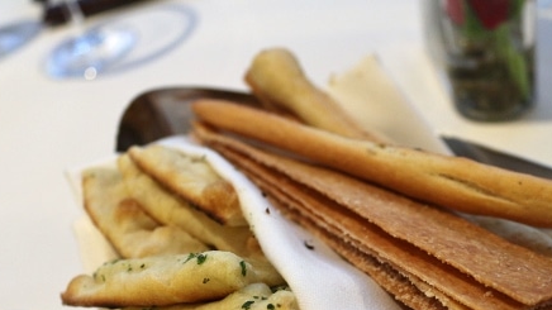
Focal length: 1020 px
the crispy flatbread cracker at column 436, row 235 distance from viewpoint: 44.3 cm.
the flatbread at column 165, row 281 depth: 44.1 cm.
length estimate for the glass base at column 90, row 52: 8.2 cm.
